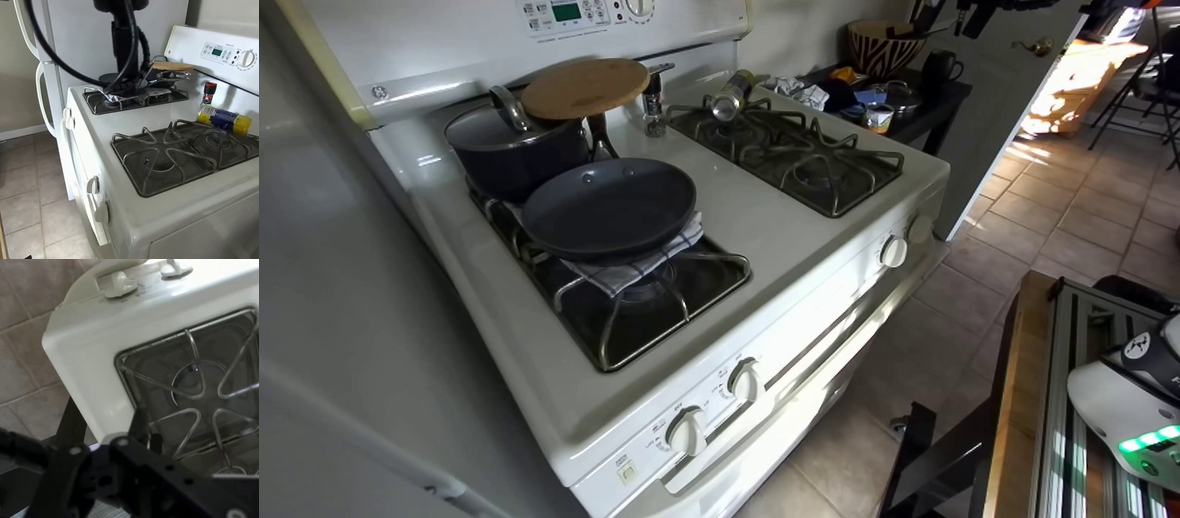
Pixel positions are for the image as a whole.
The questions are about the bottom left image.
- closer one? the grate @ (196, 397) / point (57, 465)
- point (57, 465)
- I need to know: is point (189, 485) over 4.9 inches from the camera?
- no
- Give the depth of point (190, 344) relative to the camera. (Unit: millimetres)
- approximately 373 millimetres
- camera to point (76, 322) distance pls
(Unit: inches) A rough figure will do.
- approximately 14 inches
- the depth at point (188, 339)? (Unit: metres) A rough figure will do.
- approximately 0.37 metres
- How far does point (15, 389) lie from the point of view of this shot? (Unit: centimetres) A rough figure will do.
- approximately 137 centimetres
